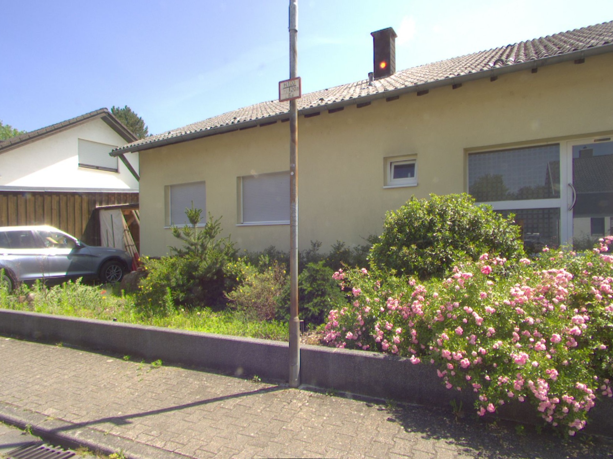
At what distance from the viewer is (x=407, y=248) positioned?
15.5 ft

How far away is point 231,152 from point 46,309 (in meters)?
5.48

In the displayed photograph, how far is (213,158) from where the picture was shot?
33.3 ft

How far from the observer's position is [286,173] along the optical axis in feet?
30.0

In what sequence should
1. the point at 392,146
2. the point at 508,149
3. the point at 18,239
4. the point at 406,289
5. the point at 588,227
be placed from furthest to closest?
1. the point at 18,239
2. the point at 392,146
3. the point at 508,149
4. the point at 588,227
5. the point at 406,289

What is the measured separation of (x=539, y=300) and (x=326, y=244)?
18.0ft

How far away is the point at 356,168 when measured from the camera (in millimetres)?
8076

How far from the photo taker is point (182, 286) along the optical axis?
21.5 ft

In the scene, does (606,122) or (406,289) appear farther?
(606,122)

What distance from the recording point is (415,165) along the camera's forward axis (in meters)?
7.70

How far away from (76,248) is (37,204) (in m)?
3.49

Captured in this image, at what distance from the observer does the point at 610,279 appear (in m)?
3.39

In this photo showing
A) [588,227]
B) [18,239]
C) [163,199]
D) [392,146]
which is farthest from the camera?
[163,199]

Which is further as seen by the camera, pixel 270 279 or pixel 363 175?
pixel 363 175

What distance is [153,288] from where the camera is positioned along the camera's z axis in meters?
6.97

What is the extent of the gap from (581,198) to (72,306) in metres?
8.83

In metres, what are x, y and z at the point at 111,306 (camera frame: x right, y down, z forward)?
(-3.68, 1.40, 6.95)

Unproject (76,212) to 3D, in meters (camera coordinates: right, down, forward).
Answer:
(-8.04, -0.57, 12.92)

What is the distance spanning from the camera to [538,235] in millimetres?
6757

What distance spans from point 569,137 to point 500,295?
441cm

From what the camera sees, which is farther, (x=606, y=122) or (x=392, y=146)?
(x=392, y=146)

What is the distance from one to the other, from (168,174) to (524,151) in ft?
29.7

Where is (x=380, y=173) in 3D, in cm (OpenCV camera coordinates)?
(151, -110, 779)
